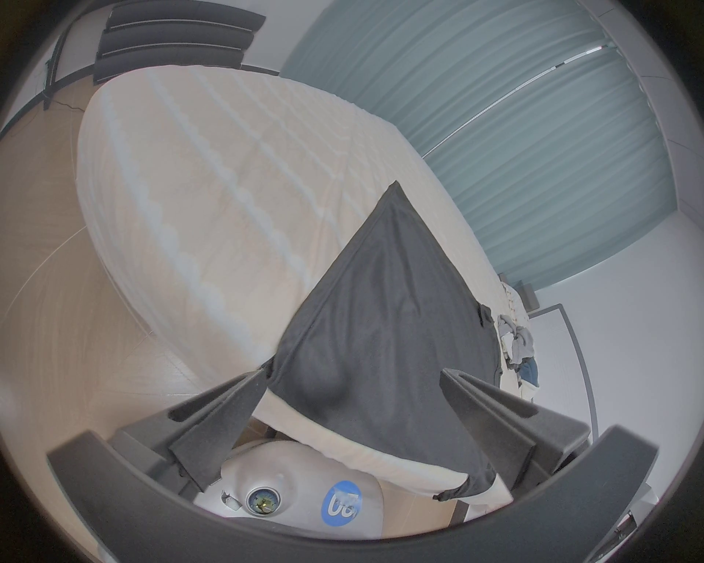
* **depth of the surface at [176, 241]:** 4.2 inches
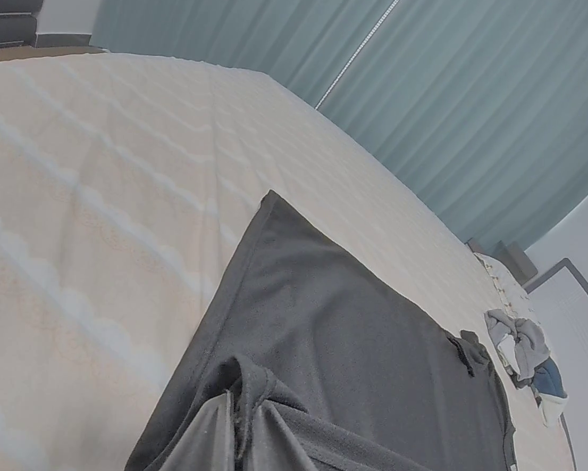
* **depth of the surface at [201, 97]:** 18.7 inches
